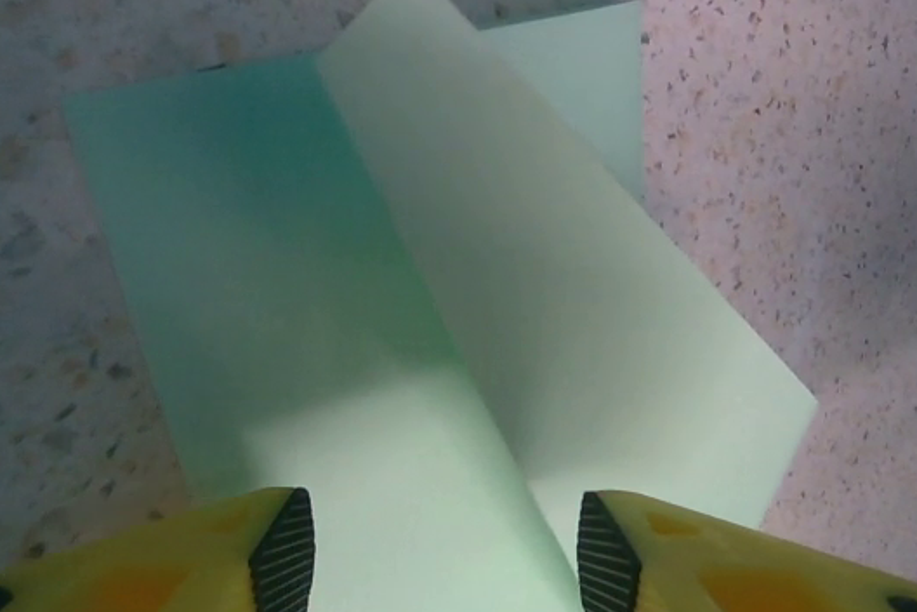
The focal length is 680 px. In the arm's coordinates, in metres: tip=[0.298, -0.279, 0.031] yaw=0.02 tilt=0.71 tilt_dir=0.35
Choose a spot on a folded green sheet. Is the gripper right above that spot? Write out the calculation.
Folded green sheet: at (403, 329)
Spot straight below the gripper: (365, 462)
Gap right in the picture ≈ 0.007 m
Gap up in the picture ≈ 0.021 m
Picture right, in the arm's axes = (cos(yaw), sin(yaw)) = (cos(0.02), sin(0.02)) = (1.000, 0.020)
Picture up, in the arm's axes = (-sin(yaw), cos(yaw)) = (-0.020, 1.000)
Move = gap right × picture right + gap up × picture up = 0.007 × (1.000, 0.020) + 0.021 × (-0.020, 1.000) = (0.007, 0.021) m
New position = tip + move = (0.298, -0.279) + (0.007, 0.021) = (0.305, -0.258) m
Distance to move = √(0.007² + 0.021²) = 0.022 m
Lined up (within 0.02 m)? 0.022 ≥ 0.02, so no
